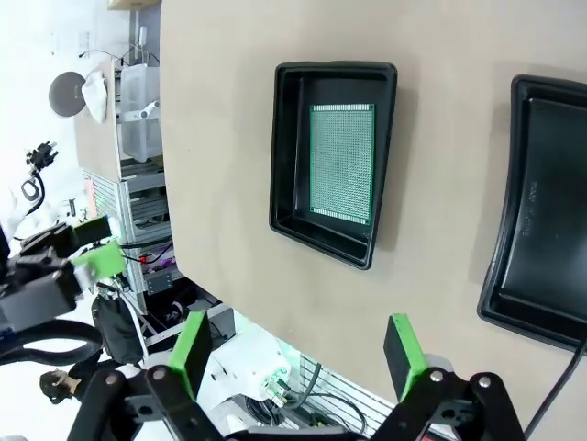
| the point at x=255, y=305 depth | 0.516 m. |
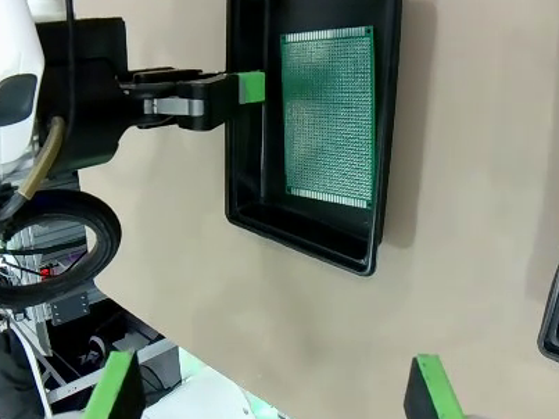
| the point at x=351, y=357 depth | 0.374 m. |
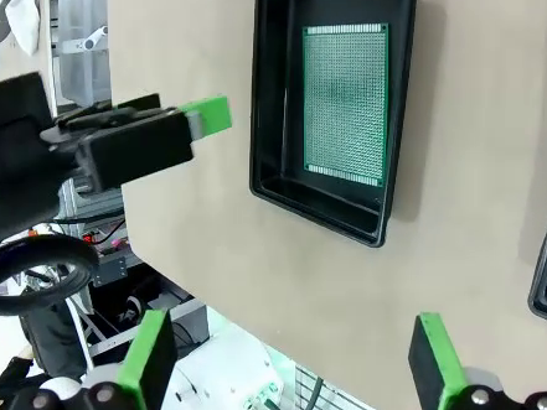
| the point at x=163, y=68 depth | 0.508 m. |
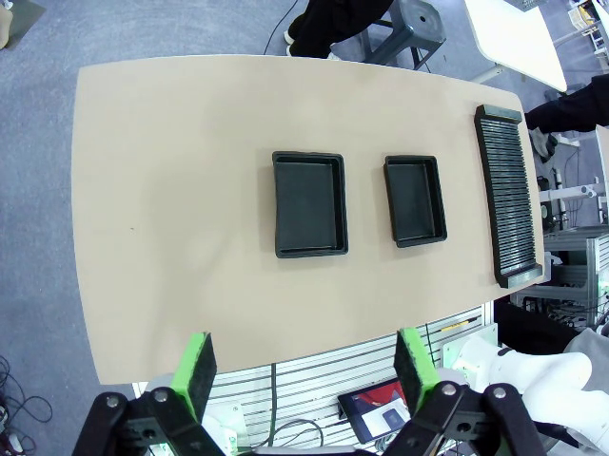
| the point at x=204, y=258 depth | 0.578 m. |
